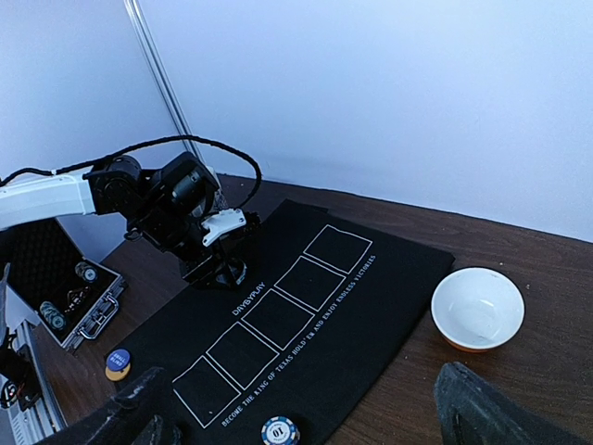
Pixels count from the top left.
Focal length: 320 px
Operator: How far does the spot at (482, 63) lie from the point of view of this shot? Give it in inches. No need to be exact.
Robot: 14 in
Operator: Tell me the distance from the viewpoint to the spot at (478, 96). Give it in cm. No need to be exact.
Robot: 39 cm
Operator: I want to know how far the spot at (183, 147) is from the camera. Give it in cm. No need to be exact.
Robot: 94 cm
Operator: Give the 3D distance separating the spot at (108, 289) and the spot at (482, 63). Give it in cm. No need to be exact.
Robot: 78 cm
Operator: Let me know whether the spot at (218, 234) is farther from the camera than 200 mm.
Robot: yes
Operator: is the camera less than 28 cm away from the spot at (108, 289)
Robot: no
